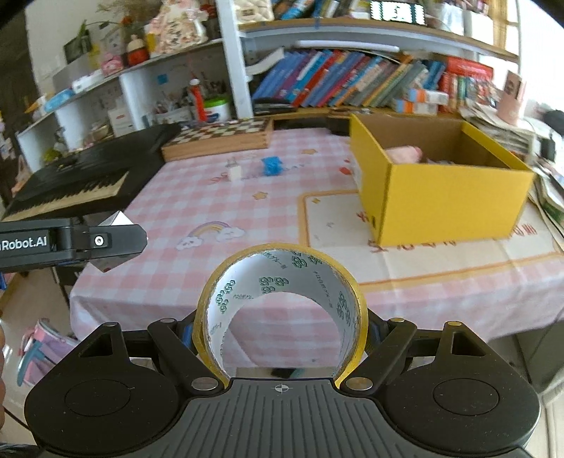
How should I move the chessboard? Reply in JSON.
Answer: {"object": "chessboard", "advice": "Hold it by opposite sides, keep it level and set it down gently."}
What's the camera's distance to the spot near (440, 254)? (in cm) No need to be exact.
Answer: 30 centimetres
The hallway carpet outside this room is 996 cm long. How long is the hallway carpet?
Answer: The hallway carpet is 996 cm long.
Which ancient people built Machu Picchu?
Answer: Machu Picchu was built by the Inca.
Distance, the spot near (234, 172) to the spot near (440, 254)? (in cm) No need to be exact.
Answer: 39 centimetres
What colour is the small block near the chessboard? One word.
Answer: Blue
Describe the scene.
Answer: A table with a pale pink checked cover stands in a cluttered room, with a large open box and a chessboard on it. Behind it are shelves packed with books, and a piano-style keyboard is on the left. A black gripper-like device with a round, patterned ring fills the foreground.
